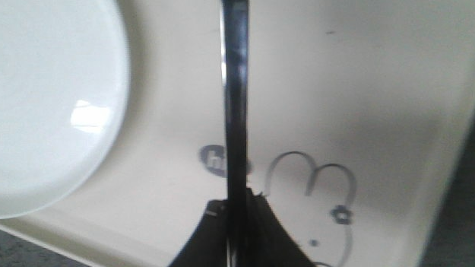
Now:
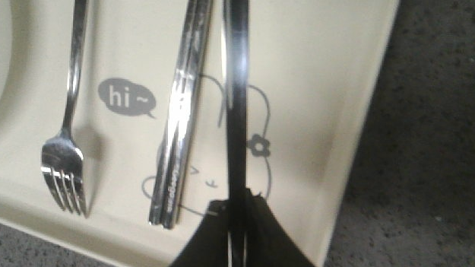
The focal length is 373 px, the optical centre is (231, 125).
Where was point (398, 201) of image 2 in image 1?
out of view
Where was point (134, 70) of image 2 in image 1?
hidden
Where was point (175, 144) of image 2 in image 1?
hidden
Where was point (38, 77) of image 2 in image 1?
[141, 136]
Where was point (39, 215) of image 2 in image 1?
[118, 263]
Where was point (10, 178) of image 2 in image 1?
[92, 226]
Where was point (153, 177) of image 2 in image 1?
hidden
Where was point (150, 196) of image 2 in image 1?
hidden
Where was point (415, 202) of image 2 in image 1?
out of view
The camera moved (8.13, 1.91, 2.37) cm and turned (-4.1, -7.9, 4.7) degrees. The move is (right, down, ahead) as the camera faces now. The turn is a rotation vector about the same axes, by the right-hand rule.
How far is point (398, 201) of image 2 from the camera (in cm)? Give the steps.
Same point in image 1: out of view, so can't triangulate
Depth ≈ 17.2 cm
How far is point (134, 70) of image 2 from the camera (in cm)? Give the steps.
Same point in image 1: hidden, so can't triangulate
Depth ≈ 19.0 cm
